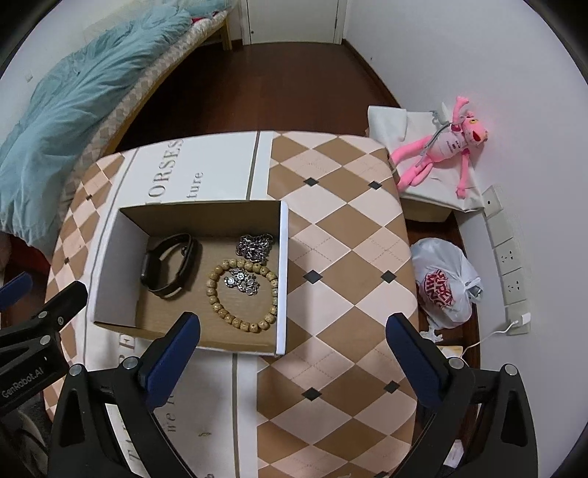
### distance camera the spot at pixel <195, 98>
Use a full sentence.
The distance from the camera to the spot at pixel <195, 98> is 107.1 centimetres.

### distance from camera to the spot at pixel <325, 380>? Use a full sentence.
Relative to the camera, the spot at pixel <325, 380> sits at a depth of 19.4 centimetres.

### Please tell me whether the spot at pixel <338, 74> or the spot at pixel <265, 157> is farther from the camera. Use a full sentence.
Looking at the spot at pixel <338, 74> and the spot at pixel <265, 157>, the one further back is the spot at pixel <338, 74>.

